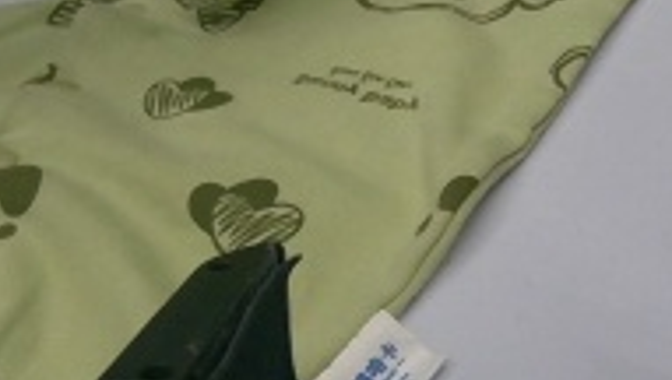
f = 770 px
### Estimate, in the real 3D scene, the distance from pixel (311,79) to pixel (124,314). Report lengths in centimetres. No need to be exact. Leave out the unit.
11

### Estimate depth: pixel (244,205). Report lengths in centimetres. No need to be exact. Leave out the unit.
21

### For this image, determine the depth of pixel (311,79). Report lengths in centimetres. No need to be exact. Leave out the unit.
27

### Depth reading at pixel (638,72) (centimetres)? No need to be exact. Leave out the unit.
24

### Range to pixel (124,314) (centimetres)? No need to be exact. Leave out the unit.
19

